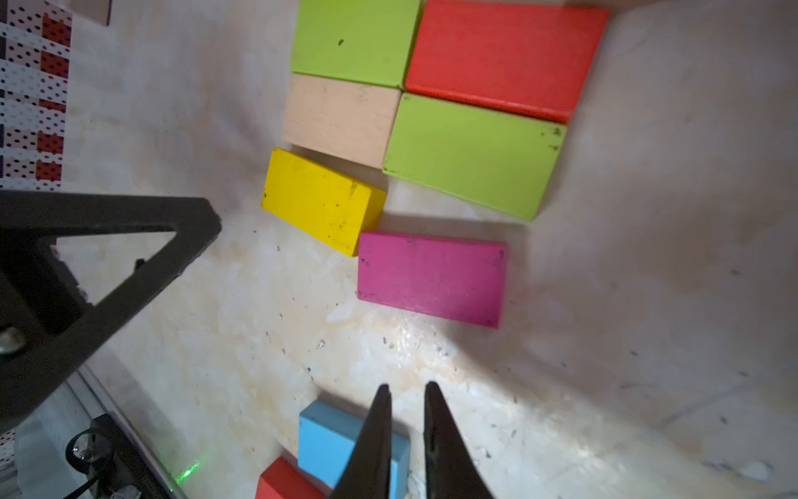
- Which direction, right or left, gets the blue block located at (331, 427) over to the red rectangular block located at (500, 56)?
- right
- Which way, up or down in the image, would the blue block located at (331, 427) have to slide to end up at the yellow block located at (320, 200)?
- up
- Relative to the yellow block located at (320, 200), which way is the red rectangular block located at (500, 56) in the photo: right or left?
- right
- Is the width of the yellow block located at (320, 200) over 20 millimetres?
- yes
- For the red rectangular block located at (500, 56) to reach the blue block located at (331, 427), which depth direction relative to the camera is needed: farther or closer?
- farther
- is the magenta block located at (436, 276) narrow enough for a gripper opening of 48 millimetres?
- yes
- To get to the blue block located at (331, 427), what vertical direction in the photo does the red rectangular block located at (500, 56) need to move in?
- down
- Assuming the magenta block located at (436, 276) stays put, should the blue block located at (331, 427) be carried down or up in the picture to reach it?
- up
